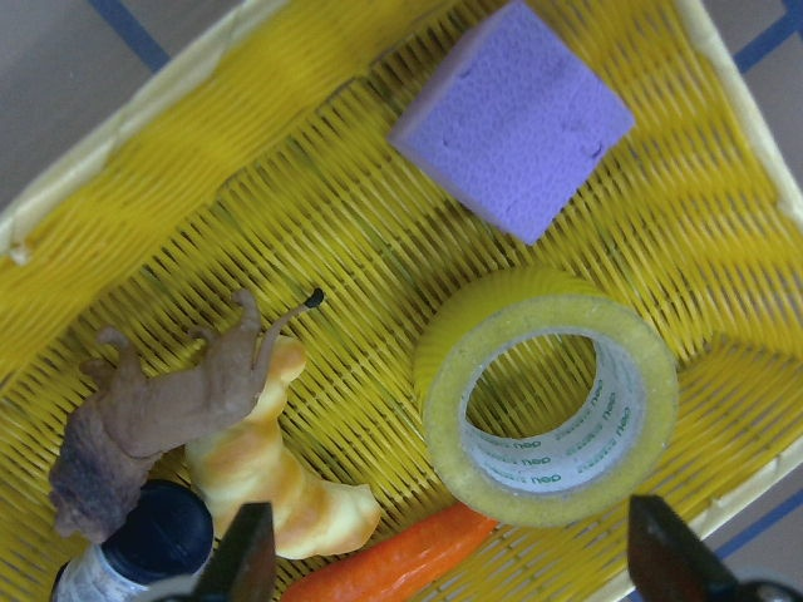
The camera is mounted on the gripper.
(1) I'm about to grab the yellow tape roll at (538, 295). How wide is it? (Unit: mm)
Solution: 116 millimeters
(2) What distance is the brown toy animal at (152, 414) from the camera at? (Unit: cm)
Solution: 22.4 centimeters
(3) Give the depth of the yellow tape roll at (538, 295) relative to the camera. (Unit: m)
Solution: 0.227 meters
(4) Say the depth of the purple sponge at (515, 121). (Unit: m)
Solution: 0.191 meters
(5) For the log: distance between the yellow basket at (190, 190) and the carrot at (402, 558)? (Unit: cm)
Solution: 20.2 centimeters
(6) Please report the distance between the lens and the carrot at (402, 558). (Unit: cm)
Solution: 29.1 centimeters
